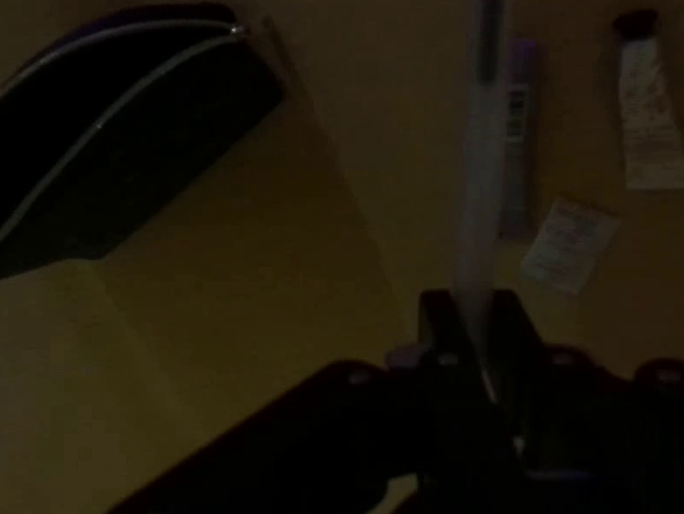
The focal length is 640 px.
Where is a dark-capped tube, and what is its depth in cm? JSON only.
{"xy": [654, 126], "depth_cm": 28.3}
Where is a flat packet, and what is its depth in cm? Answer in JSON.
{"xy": [570, 245], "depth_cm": 31.7}
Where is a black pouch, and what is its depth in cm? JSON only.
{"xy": [174, 147], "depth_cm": 28.4}
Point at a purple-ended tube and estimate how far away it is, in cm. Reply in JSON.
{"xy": [515, 165], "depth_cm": 29.7}
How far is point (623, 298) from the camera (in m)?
0.323
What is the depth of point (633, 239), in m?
0.309
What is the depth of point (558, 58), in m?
0.282
